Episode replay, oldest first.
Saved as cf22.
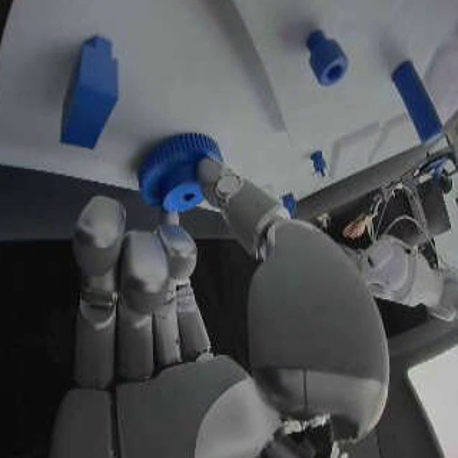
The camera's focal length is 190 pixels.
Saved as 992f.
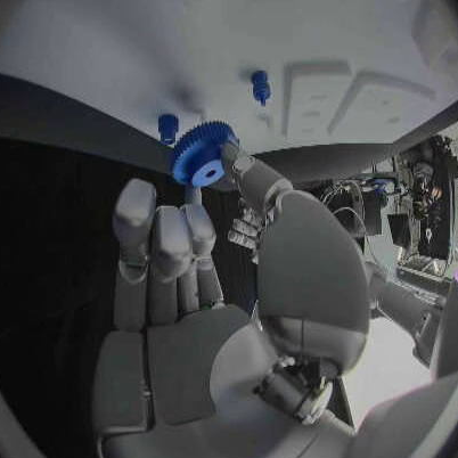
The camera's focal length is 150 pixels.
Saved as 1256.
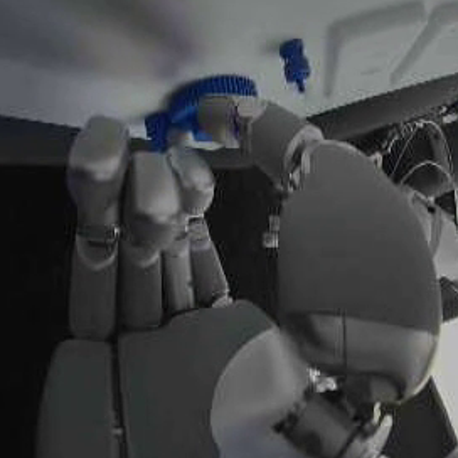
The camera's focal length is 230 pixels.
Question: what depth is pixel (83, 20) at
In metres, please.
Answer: 0.053 m

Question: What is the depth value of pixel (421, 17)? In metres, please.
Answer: 0.067 m

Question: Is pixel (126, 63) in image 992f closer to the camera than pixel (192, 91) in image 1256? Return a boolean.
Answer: true

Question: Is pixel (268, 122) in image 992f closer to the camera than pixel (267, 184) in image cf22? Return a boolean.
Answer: true

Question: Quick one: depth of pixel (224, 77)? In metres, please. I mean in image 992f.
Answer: 0.098 m

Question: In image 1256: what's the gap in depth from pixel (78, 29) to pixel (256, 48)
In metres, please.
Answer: 0.041 m

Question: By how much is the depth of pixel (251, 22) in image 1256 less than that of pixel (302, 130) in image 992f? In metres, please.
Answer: 0.096 m

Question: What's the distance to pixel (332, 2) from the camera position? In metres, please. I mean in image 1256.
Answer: 0.068 m

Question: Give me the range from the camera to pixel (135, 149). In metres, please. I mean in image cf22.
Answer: 0.104 m

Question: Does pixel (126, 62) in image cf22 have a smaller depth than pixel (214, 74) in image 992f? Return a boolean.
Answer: true

